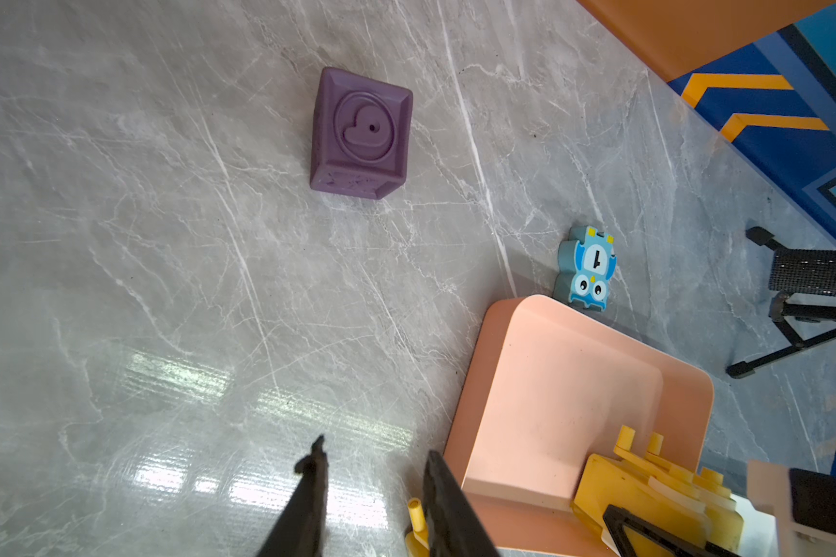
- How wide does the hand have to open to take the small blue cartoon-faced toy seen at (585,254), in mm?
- 56 mm.
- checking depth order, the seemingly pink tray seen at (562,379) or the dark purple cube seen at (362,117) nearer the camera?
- The dark purple cube.
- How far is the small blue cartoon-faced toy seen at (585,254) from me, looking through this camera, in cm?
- 30.0 cm.
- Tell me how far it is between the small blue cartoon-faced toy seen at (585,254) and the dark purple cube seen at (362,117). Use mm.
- 235 mm.
